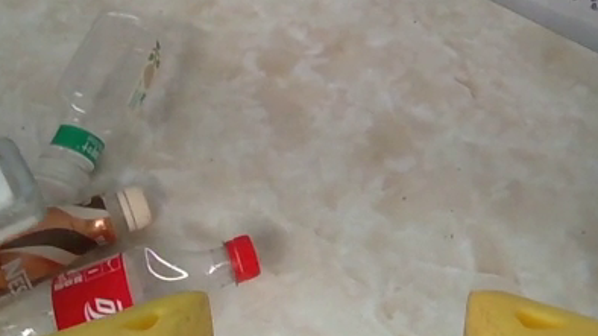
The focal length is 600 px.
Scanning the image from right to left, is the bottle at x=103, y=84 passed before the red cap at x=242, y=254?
no
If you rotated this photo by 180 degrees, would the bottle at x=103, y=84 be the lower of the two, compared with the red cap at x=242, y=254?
yes
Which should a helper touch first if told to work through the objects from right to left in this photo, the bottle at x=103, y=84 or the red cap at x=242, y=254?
the red cap
